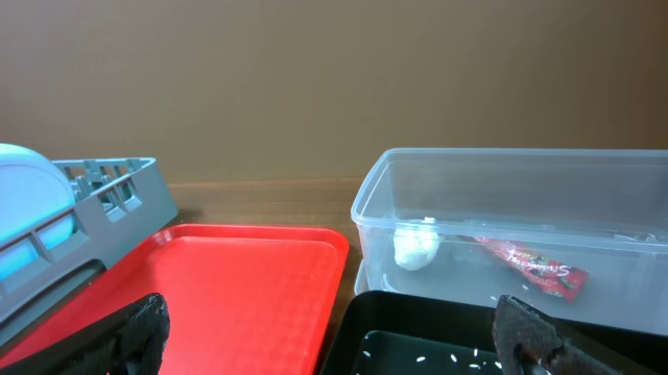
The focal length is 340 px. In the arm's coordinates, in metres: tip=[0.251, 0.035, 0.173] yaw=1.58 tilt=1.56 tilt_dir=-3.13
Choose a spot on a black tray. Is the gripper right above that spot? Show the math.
Black tray: at (400, 328)
Going straight down, the gripper lands: below the image
Gap right in the image ≈ 0.042 m
Gap up in the image ≈ 0.147 m
Image right, in the arm's axes = (cos(yaw), sin(yaw)) = (cos(1.58), sin(1.58)) = (-0.009, 1.000)
Image up, in the arm's axes = (-sin(yaw), cos(yaw)) = (-1.000, -0.009)
Move = gap right × image right + gap up × image up = 0.042 × (-0.009, 1.000) + 0.147 × (-1.000, -0.009) = (-0.147, 0.041) m
Target = tip + move = (0.251, 0.035) + (-0.147, 0.041) = (0.104, 0.076) m
Distance to move = √((-0.147)² + 0.041²) = 0.153 m
Lined up (within 0.02 m)? 0.153 ≥ 0.02, so no
